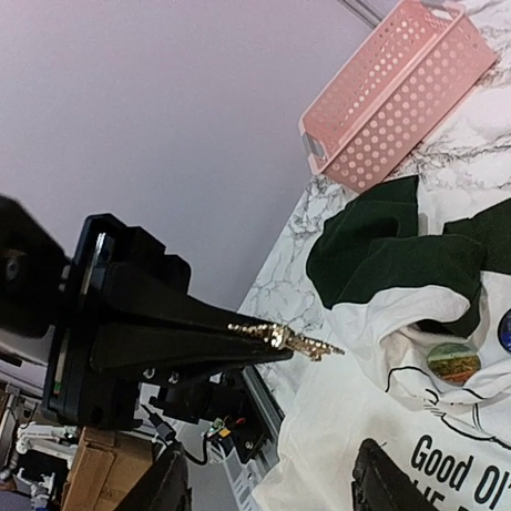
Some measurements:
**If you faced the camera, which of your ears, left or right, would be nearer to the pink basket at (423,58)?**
Left.

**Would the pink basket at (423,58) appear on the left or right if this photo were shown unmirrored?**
Right.

